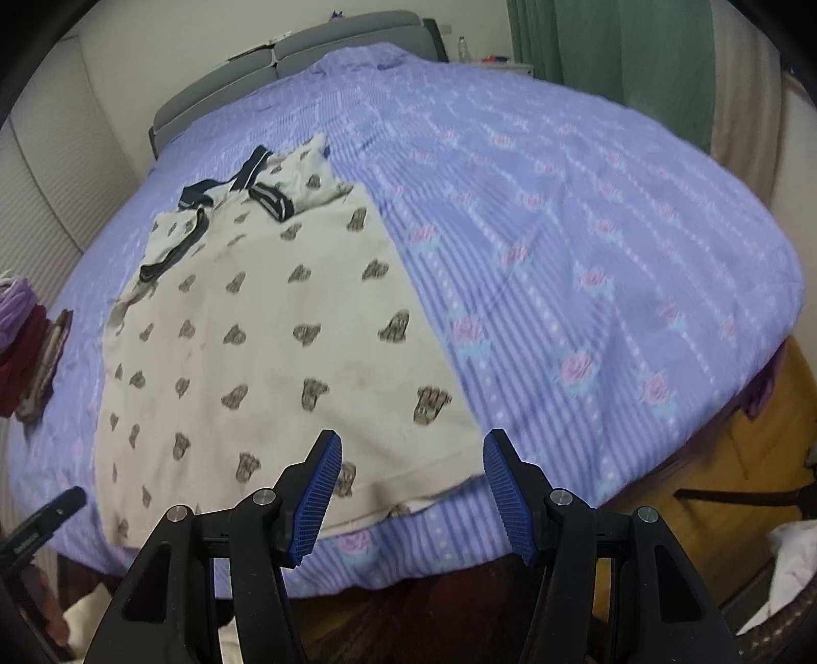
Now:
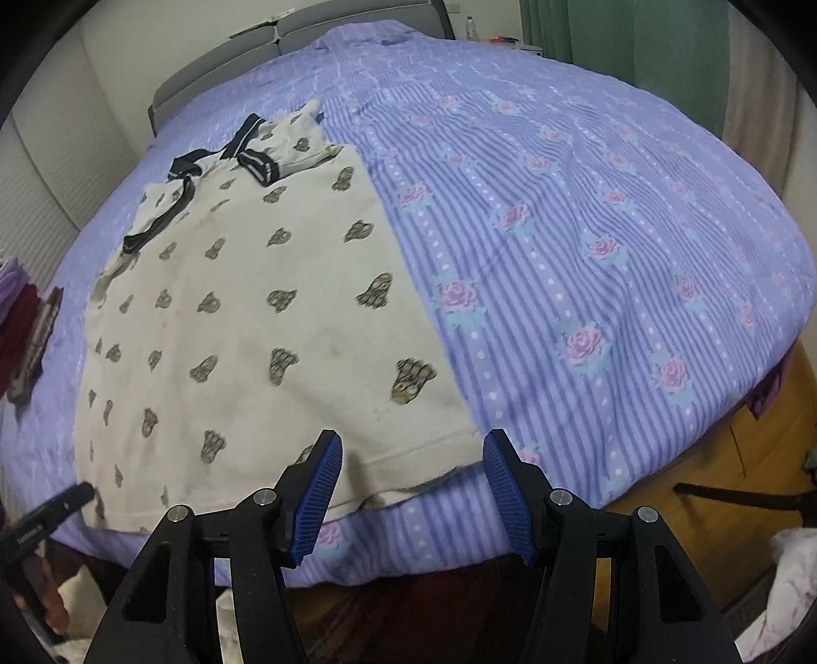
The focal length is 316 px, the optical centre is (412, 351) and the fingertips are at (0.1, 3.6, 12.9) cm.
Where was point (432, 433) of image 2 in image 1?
[449, 449]
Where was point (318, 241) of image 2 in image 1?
[337, 279]
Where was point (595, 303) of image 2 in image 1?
[585, 331]
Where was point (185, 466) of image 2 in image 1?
[220, 485]
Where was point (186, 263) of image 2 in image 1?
[207, 295]
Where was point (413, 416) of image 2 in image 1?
[433, 435]
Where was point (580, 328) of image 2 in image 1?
[573, 354]
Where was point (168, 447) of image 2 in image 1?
[201, 469]
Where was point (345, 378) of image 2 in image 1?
[372, 405]
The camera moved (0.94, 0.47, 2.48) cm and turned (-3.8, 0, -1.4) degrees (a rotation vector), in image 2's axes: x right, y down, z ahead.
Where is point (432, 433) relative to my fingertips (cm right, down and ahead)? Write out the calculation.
In image 1: (449, 449)
Lens distortion: too large to triangulate
Depth by eye ≈ 13.5 cm
Right of the camera = (x - centre x) · depth / focal length = (432 - 412) · 13.5 / 316 = 0.9 cm
Down from the camera = (y - centre y) · depth / focal length = (433 - 351) · 13.5 / 316 = 3.5 cm
From the fingertips = (right, down, depth) - fingertips = (0.9, 3.5, 13.5) - (0.1, 3.6, 12.9) = (0.8, -0.1, 0.6) cm
If I closed now, would that point be between the fingertips? maybe
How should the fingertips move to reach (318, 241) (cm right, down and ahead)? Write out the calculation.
In image 1: (337, 279)
Lens distortion: too large to triangulate
Depth by eye ≈ 19.3 cm
Right of the camera ≈ -6.2 cm
Down from the camera ≈ -7.2 cm
From the fingertips = (right, down, depth) - fingertips = (-6.2, -7.2, 19.3) - (0.1, 3.6, 12.9) = (-6.3, -10.8, 6.4) cm
If I closed now, would that point be between the fingertips? no
